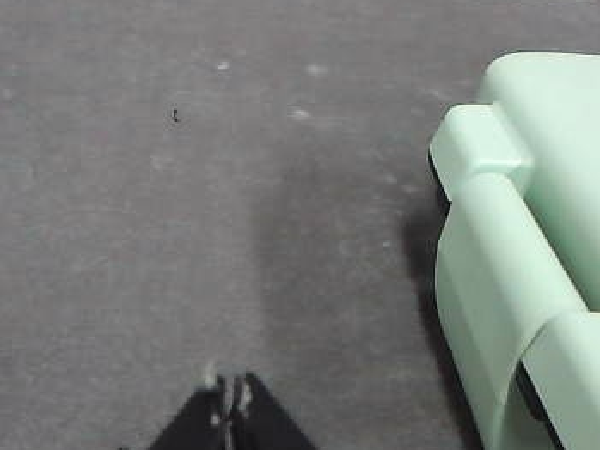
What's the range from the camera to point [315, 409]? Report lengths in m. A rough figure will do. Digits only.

0.28

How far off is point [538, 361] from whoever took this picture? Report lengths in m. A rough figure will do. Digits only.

0.21

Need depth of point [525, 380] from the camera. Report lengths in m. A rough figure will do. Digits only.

0.22

